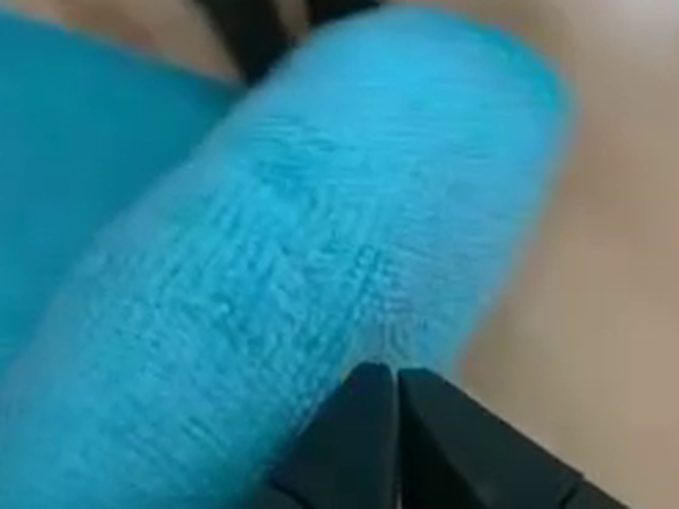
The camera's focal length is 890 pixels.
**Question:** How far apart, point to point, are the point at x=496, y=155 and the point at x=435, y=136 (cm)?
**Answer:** 1 cm.

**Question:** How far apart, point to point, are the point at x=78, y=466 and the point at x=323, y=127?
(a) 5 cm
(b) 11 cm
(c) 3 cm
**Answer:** a

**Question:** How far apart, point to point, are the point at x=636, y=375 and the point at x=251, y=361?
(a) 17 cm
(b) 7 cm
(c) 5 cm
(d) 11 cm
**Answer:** b

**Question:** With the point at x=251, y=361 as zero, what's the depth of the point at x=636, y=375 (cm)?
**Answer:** 5 cm.

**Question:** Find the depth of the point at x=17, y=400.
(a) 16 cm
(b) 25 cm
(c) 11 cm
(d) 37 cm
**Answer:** c

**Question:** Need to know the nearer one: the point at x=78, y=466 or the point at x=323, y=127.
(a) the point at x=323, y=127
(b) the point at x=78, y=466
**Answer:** b

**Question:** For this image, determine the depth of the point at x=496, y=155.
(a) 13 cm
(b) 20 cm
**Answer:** a

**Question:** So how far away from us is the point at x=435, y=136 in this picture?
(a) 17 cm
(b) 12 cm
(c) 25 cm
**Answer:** b

